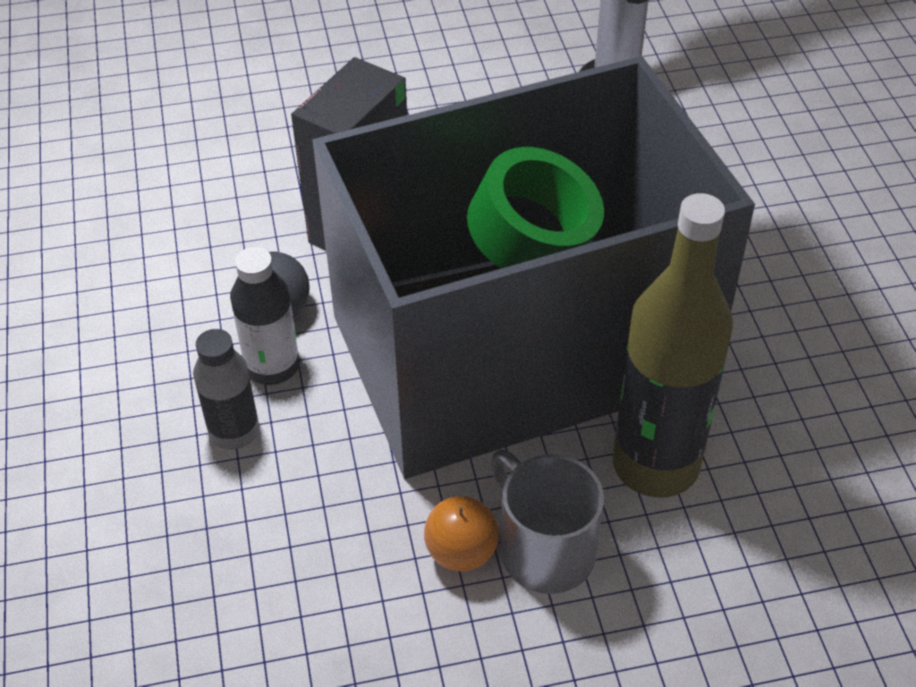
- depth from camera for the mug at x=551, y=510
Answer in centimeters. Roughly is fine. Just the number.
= 110
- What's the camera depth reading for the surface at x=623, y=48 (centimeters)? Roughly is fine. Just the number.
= 137
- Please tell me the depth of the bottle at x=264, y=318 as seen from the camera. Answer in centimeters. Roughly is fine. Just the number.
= 113
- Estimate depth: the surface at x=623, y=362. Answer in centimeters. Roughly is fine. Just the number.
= 113
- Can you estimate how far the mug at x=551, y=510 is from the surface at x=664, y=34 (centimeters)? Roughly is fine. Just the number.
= 68
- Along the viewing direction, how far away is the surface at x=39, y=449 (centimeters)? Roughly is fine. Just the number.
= 116
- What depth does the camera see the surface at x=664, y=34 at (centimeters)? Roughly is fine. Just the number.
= 153
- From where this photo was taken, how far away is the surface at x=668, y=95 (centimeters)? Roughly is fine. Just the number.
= 112
